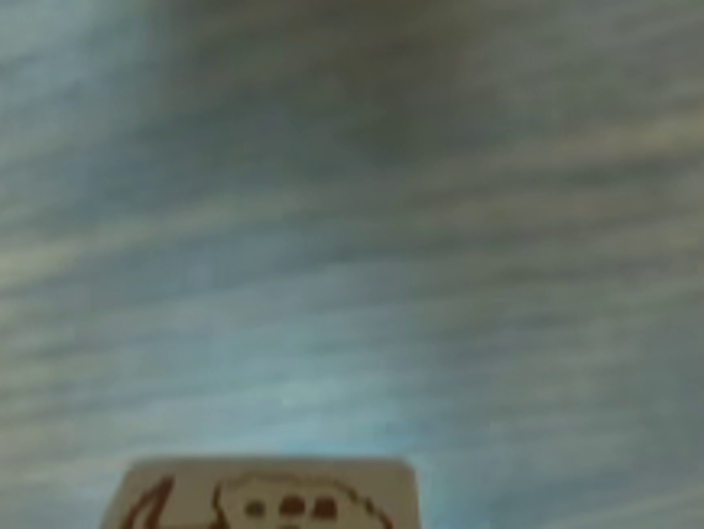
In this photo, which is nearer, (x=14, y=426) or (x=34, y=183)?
(x=34, y=183)

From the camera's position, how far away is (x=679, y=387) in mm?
202

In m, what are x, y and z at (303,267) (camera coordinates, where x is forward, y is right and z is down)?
(0.187, -0.009, 0.000)

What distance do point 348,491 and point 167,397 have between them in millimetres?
102

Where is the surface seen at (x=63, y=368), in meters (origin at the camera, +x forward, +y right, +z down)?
(0.193, -0.054, 0.019)

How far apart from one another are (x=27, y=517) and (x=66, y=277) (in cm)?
5.5

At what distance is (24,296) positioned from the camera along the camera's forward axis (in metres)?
0.186

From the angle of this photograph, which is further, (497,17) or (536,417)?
(536,417)

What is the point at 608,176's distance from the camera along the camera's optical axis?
18.2 cm

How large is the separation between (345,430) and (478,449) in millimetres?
26

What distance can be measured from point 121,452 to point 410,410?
0.056 metres

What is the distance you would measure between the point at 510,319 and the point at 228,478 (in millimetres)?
100

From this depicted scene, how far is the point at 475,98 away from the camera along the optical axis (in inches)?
6.87

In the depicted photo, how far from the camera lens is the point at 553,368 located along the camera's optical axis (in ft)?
0.650

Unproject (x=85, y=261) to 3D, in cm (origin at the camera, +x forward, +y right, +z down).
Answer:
(18.4, -4.7, -0.1)

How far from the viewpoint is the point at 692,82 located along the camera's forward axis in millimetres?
175

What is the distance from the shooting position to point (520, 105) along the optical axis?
0.175 m

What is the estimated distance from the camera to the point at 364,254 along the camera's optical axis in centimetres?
18.6

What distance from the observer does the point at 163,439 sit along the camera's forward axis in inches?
7.92
